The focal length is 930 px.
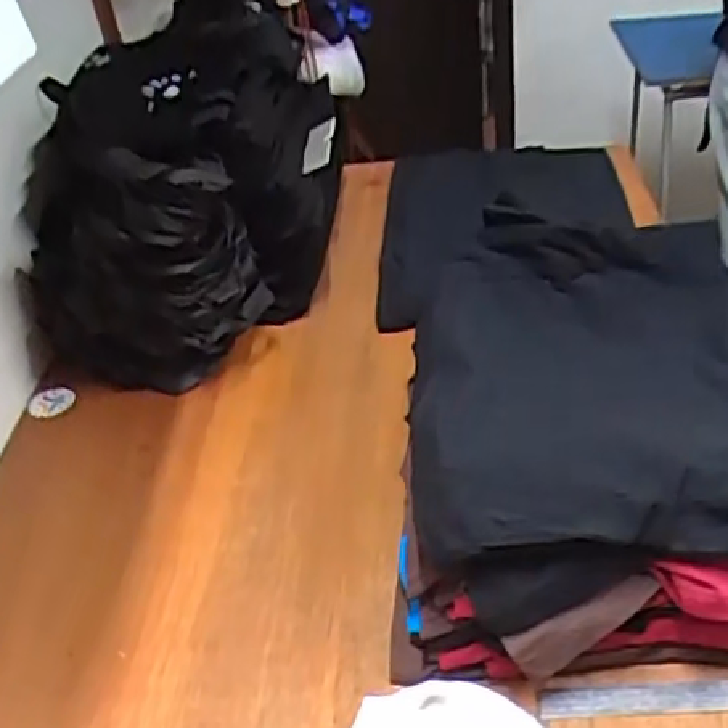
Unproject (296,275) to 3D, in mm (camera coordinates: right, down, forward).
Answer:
(-91, -119, 1265)

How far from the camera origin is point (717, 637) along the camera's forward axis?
776 mm

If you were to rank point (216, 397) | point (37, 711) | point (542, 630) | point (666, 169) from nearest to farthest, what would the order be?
point (542, 630), point (37, 711), point (216, 397), point (666, 169)

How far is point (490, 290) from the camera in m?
1.078

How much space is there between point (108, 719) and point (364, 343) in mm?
577

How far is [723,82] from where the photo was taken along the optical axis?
6.052 ft

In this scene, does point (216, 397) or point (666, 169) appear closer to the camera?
point (216, 397)

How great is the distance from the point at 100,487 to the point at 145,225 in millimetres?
293

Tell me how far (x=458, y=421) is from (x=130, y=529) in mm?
368

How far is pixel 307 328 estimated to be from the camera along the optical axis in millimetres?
1274

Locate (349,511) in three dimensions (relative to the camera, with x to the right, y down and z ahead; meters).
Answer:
(-0.015, 0.159, 0.992)

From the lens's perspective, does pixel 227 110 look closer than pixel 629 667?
No

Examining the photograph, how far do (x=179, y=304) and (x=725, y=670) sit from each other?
0.708 meters

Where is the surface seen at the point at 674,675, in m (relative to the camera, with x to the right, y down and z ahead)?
(0.269, 0.270, 0.782)

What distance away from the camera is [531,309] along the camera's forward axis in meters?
1.073

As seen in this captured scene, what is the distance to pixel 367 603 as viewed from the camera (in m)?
0.887

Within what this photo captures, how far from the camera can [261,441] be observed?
1.085 meters

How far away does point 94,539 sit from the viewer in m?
0.979

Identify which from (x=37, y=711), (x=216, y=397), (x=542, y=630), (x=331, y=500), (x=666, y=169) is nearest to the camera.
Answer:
(x=542, y=630)

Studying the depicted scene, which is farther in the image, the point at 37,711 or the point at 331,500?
the point at 331,500

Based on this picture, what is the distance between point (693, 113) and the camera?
2.049 metres

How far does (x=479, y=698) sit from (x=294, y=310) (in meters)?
0.670

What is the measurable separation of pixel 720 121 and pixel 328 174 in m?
1.047
